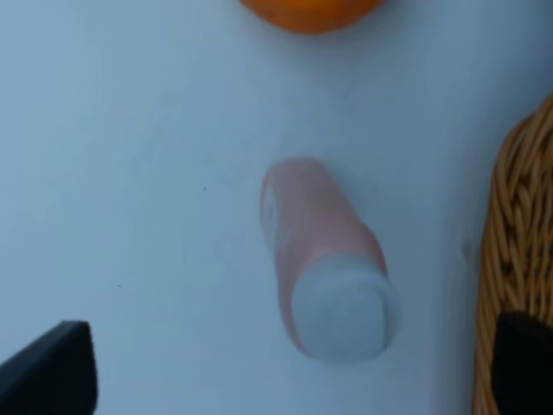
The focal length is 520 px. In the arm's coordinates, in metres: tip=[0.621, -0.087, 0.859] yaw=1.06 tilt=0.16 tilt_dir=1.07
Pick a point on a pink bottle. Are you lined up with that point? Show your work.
Pink bottle: pixel (337, 294)
Where the gripper would land: (239, 177)
Gap right in the picture ≈ 0.014 m
Gap up in the picture ≈ 0.001 m
Picture right, in the arm's axes = (cos(yaw), sin(yaw)) = (cos(1.06), sin(1.06)) = (0.489, 0.872)
Picture up, in the arm's axes = (-sin(yaw), cos(yaw)) = (-0.872, 0.489)
Move = gap right * picture right + gap up * picture up = 0.014 * (0.489, 0.872) + 0.001 * (-0.872, 0.489) = (0.006, 0.013) m
Target = tip + move = (0.621, -0.087) + (0.006, 0.013) = (0.627, -0.074) m
Distance to move = sqrt(0.006^2 + 0.013^2) = 0.014 m
Lined up (within 0.02 m)? 0.014 < 0.02, so yes
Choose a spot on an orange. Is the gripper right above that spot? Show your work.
Orange: pixel (300, 16)
Where the gripper would land: (239, 177)
Gap right in the picture ≈ 0.024 m
Gap up in the picture ≈ 0.066 m
Picture right, in the arm's axes = (cos(yaw), sin(yaw)) = (cos(1.06), sin(1.06)) = (0.489, 0.872)
Picture up, in the arm's axes = (-sin(yaw), cos(yaw)) = (-0.872, 0.489)
Move = gap right * picture right + gap up * picture up = 0.024 * (0.489, 0.872) + 0.066 * (-0.872, 0.489) = (-0.046, 0.053) m
Target = tip + move = (0.621, -0.087) + (-0.046, 0.053) = (0.575, -0.034) m
Distance to move = sqrt((-0.046)^2 + 0.053^2) = 0.070 m
Lined up (within 0.02 m)? 0.070 >= 0.02, so no
